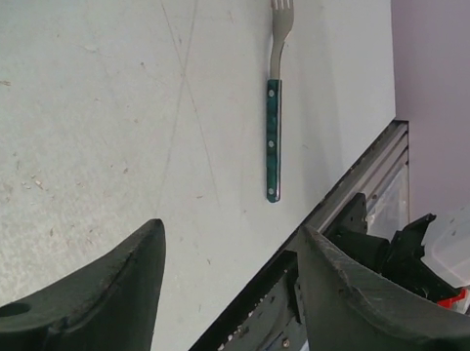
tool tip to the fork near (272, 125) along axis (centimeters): 21
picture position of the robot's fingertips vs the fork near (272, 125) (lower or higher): lower
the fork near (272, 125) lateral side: right
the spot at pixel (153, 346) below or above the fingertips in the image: below
